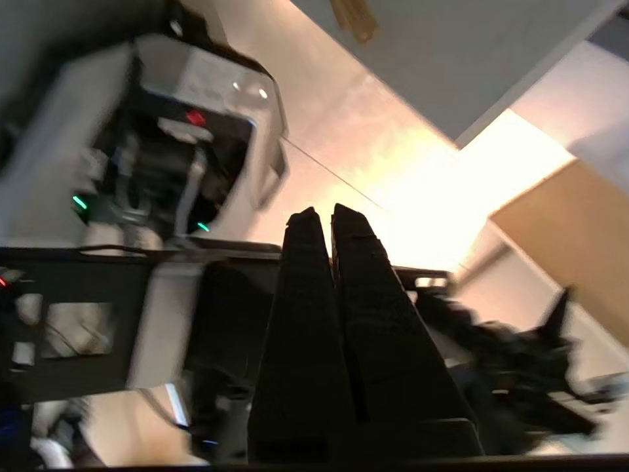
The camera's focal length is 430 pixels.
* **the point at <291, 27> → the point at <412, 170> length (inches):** 29.9
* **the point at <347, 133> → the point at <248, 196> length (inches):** 18.8
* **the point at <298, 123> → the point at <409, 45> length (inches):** 35.4
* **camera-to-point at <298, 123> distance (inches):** 48.7
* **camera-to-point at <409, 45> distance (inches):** 14.3
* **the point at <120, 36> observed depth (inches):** 26.4
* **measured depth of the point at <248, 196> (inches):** 39.9
